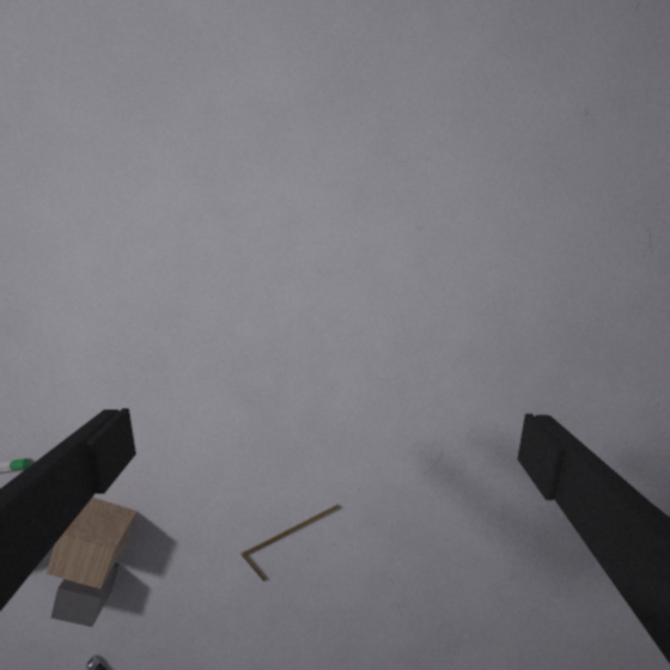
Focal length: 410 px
What's the depth to the hex key located at (280, 536)? Reply in plain English.
30.7 cm, roughly.

What's the depth to the cube located at (92, 543)? Reply in plain English.
26.3 cm, roughly.

What's the depth to the spot at pixel (401, 385)? Reply in plain English.
27.6 cm, roughly.

What's the depth to the spot at pixel (643, 568)? Reply in plain English.
7.2 cm, roughly.

